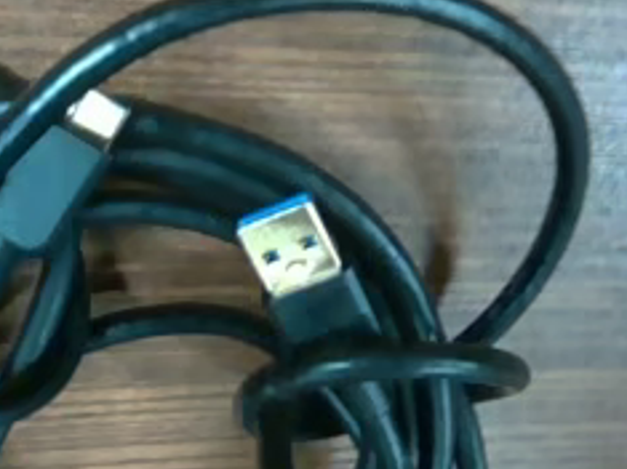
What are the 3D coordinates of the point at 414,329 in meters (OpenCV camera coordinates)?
(0.017, 0.016, 0.148)

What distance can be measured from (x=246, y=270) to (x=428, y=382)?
0.126 ft

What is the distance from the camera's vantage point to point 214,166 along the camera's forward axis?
0.13 m

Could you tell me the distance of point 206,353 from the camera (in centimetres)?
16.4

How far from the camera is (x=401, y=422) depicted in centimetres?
15.4

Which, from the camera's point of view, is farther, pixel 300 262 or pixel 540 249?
pixel 540 249

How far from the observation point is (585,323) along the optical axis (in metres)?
0.19

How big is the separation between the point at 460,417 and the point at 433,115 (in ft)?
0.18

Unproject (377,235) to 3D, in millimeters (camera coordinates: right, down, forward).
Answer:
(10, 0, 142)

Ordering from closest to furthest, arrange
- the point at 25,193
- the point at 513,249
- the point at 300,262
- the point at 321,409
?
1. the point at 25,193
2. the point at 300,262
3. the point at 321,409
4. the point at 513,249

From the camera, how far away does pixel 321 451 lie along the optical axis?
17.6cm

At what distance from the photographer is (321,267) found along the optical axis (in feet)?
0.45

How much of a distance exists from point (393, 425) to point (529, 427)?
5.2 centimetres

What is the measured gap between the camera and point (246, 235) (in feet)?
0.44

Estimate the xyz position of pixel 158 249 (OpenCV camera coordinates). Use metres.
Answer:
(-0.028, 0.003, 0.155)

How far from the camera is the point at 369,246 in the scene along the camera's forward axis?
14.2 cm

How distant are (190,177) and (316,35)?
0.04 m

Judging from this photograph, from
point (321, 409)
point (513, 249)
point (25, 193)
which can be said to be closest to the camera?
point (25, 193)

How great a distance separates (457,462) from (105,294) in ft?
0.23

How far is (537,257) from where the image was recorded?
6.35 inches

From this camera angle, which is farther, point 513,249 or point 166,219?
point 513,249

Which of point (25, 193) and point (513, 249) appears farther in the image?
point (513, 249)

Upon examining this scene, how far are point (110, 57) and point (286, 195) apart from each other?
3.9cm
